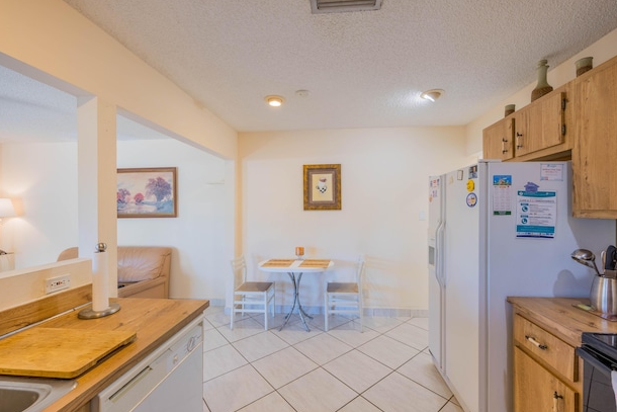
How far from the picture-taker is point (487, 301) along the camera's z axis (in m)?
1.49

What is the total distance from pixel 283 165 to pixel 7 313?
2.74m

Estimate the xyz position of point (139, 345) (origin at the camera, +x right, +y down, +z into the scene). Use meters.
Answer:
(-0.64, 0.53, 0.95)

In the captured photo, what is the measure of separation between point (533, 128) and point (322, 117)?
1.92 metres

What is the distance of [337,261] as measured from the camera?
130 inches

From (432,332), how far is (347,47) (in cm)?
235

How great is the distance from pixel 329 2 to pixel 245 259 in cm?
298

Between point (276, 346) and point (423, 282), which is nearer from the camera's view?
point (276, 346)

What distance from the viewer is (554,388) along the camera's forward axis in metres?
1.13

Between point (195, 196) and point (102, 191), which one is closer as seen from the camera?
point (102, 191)

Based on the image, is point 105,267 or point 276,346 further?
point 276,346

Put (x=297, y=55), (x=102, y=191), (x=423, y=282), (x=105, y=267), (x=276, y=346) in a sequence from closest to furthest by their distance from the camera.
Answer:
1. (x=105, y=267)
2. (x=102, y=191)
3. (x=297, y=55)
4. (x=276, y=346)
5. (x=423, y=282)

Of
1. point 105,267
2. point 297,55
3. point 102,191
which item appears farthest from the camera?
point 297,55

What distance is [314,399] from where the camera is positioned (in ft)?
6.01

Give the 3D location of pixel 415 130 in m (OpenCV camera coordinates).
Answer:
(1.38, -0.98, 3.24)

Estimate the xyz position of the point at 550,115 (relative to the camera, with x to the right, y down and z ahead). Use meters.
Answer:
(1.47, -0.54, 1.50)

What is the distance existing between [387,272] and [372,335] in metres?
0.82

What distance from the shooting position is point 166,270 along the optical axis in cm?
347

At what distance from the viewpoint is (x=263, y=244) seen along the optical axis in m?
3.46

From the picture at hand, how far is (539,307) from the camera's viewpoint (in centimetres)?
131

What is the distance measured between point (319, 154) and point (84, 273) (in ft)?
8.67

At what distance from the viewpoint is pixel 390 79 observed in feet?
6.70

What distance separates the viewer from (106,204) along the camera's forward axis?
1.50 meters
